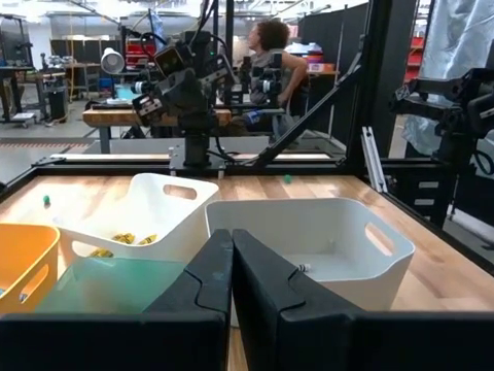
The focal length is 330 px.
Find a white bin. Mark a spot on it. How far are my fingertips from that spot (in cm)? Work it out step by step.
Where the fingertips would meet: pixel (232, 246), depth ≈ 11.0 cm
White bin: pixel (321, 231), depth ≈ 43.7 cm
Forward = object depth − fingertip depth = 43.7 − 11.0 = 32.7 cm
Right of the fingertips ≈ 14.7 cm
Down from the fingertips ≈ 3.8 cm
Total distance = √(forward² + right² + down²) = √(32.7² + 14.7² + 3.8²) = 36.1 cm
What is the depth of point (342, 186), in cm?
70.3
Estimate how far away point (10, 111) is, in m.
5.045
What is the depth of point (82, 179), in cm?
74.4
